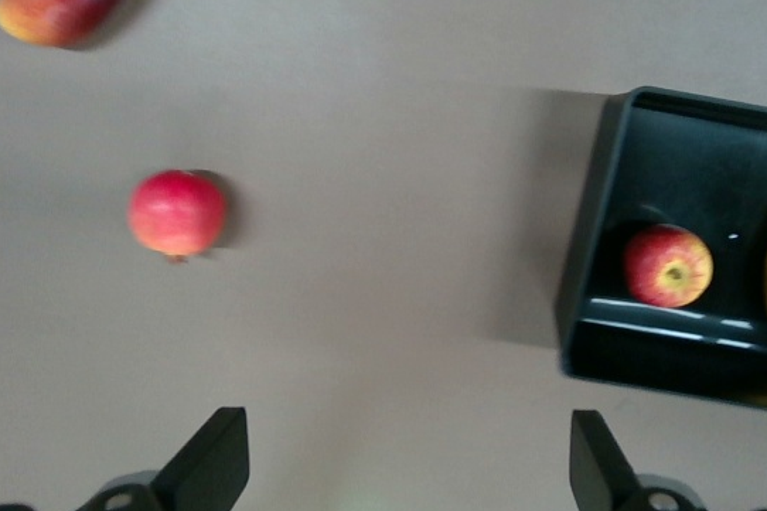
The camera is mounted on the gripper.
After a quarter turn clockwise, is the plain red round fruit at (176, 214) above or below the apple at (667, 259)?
above
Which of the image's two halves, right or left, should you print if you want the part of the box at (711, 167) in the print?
right
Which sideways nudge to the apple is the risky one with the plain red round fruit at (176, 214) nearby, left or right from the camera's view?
left
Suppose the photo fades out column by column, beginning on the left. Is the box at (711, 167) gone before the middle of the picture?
no
